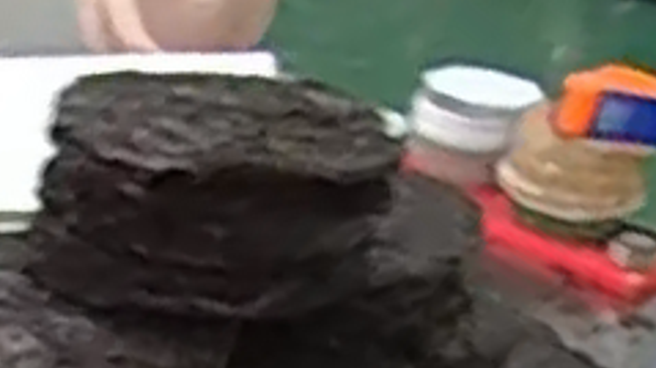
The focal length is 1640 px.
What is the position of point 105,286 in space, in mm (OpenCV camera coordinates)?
(-127, 59, 932)

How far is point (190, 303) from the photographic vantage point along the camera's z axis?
36.35 inches

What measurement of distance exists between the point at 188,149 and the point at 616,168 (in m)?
1.112

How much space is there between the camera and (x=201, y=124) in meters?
0.972

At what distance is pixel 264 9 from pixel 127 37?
0.185 metres

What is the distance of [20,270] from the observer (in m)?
0.977

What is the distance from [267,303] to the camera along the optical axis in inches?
37.57

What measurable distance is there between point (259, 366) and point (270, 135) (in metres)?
0.137

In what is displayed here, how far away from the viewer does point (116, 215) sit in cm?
91.2

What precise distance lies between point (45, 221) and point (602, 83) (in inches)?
42.06

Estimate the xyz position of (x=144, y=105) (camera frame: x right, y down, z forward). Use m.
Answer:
(-0.111, -0.047, 0.980)

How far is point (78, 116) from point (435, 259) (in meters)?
0.245

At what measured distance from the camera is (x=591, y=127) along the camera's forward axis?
75.53 inches

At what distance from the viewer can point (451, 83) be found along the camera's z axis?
2039 mm

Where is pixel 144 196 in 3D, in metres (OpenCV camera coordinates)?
(-0.102, 0.007, 0.904)

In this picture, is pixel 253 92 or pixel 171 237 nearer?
pixel 171 237

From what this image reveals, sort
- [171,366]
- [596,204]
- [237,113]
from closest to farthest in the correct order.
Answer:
[171,366] → [237,113] → [596,204]

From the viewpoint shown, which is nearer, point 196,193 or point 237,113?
point 196,193

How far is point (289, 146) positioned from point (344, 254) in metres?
0.074

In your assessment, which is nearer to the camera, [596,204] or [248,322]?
[248,322]

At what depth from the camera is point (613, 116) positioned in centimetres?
189.2

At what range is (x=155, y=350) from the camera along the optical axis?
89.5 cm

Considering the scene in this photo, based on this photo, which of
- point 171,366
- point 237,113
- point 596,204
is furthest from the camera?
point 596,204
